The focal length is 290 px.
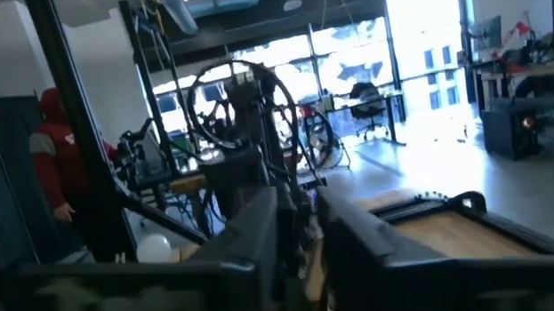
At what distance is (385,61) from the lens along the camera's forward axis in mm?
4549

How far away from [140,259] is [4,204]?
9.365 ft

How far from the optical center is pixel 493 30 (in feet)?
11.043

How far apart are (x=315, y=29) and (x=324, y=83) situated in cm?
83.0

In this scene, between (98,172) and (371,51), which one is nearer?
(98,172)

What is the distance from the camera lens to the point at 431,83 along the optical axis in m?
4.499

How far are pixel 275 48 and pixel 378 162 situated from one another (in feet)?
7.522

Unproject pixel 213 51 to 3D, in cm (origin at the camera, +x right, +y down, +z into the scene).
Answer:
(-95.9, -157.2, 435.9)

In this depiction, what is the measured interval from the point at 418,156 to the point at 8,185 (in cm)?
424.5

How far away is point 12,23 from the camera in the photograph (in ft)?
9.183

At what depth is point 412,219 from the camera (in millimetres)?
672

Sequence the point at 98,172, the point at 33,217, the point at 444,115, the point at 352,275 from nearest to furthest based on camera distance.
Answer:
the point at 352,275 → the point at 98,172 → the point at 33,217 → the point at 444,115

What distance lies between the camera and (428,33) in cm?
440.5

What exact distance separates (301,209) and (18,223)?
10.859 feet

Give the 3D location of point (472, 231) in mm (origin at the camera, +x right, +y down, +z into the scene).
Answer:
(389, 151, 578)

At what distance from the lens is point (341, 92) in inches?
180.46

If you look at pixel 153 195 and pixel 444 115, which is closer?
pixel 153 195

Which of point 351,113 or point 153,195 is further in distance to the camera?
point 351,113

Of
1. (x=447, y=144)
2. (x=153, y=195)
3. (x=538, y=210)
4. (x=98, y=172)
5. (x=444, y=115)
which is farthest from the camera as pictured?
(x=444, y=115)

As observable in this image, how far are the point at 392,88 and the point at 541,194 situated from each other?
2715 mm

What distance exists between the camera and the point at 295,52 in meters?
4.465

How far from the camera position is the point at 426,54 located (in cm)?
447.9

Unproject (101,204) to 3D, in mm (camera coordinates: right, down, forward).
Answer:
(-351, 99, 573)
